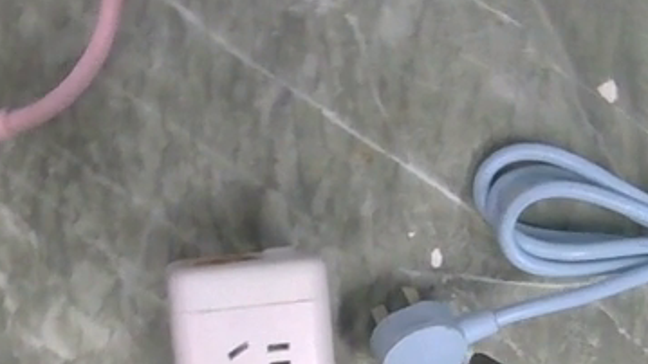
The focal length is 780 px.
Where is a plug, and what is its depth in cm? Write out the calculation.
Location: (253, 334)
Edge pixels: (173, 346), (333, 330)
Span in pixels = sqrt((333 - 173)**2 + (346 - 330)**2) = 161 px
Actual span ~ 5.7 cm
Distance = focal length * actual span / span in pixels = 780 * 5.7 / 161 = 27.6 cm
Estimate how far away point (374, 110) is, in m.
0.329
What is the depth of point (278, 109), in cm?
32.4
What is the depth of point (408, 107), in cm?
33.1
